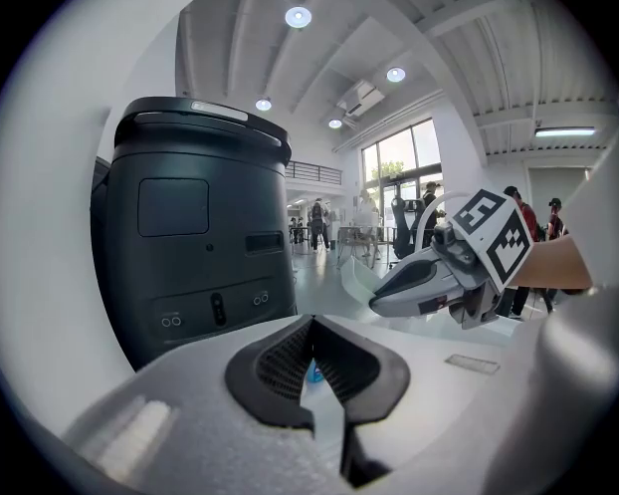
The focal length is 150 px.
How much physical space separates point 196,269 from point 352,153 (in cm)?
727.6

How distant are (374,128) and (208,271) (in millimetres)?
6444

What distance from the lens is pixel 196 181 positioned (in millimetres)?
270

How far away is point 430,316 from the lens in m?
0.366

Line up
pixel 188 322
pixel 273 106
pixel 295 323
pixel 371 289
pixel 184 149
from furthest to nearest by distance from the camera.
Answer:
pixel 273 106 → pixel 188 322 → pixel 184 149 → pixel 371 289 → pixel 295 323

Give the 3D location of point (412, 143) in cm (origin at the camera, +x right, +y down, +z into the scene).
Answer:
(339.7, -339.0, 376.5)

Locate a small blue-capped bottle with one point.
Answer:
[309,372]

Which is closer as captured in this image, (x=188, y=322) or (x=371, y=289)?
(x=371, y=289)

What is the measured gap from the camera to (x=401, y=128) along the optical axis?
3835mm

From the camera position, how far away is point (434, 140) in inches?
122.02

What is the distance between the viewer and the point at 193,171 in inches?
10.31

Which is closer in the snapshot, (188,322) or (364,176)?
(188,322)

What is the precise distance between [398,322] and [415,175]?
5.557 m

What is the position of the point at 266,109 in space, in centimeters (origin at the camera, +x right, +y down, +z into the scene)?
(-142.6, -454.9, 376.5)

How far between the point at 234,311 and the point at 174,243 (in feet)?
0.719

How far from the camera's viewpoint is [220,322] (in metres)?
0.329

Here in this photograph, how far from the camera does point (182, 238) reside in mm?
266

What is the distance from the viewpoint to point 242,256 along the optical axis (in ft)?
1.192
